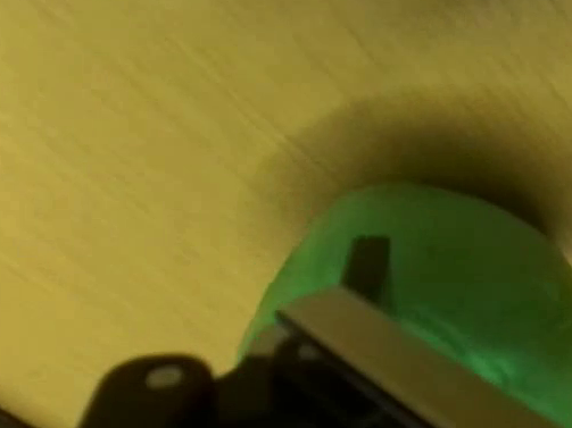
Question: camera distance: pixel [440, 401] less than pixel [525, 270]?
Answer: Yes

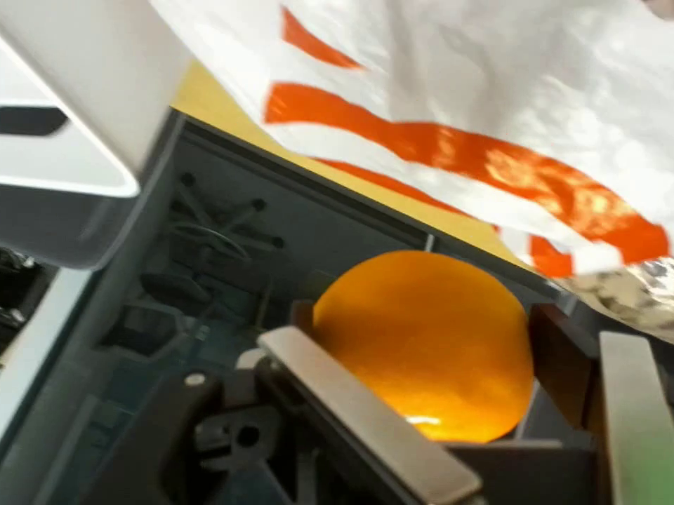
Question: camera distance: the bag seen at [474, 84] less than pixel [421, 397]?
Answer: No

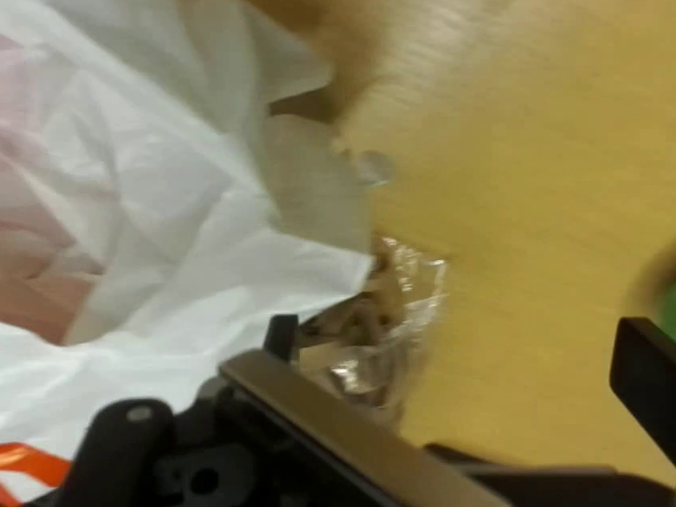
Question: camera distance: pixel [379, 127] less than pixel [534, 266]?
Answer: Yes

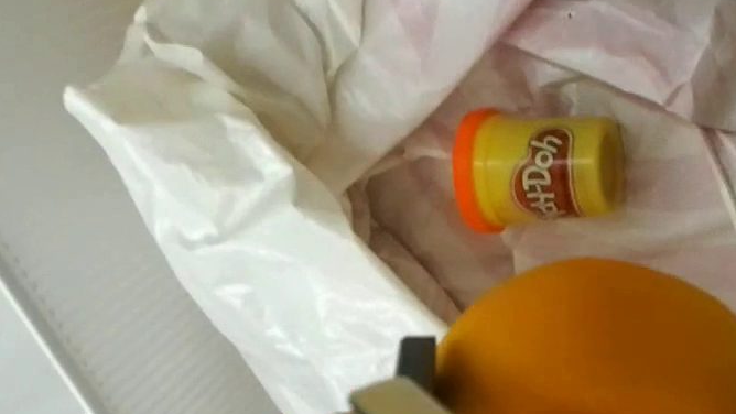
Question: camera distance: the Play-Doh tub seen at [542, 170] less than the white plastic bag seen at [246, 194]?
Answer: No

